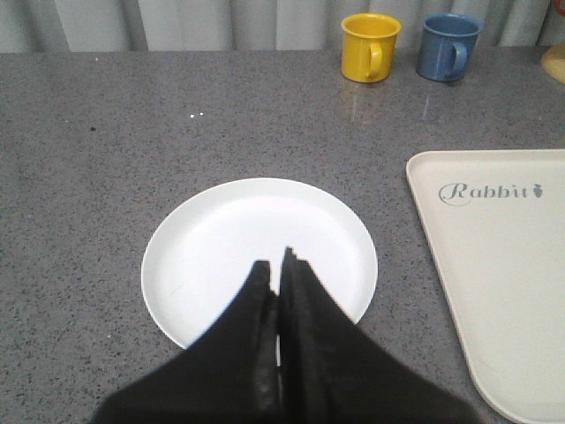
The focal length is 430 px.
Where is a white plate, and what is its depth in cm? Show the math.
Position in the image: (203, 251)
Edges: (141, 274), (371, 239)
Span in the image = √((371 - 141)² + (274 - 239)²) = 233 px
Physical span ≈ 18.6 cm
Distance from the camera = focal length · physical span / span in the image = 430 · 18.6 / 233 = 34.3 cm
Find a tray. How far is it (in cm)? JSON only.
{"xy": [491, 207], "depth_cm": 40.5}
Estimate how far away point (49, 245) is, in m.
0.39
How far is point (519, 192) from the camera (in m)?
0.42
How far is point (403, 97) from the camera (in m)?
0.57
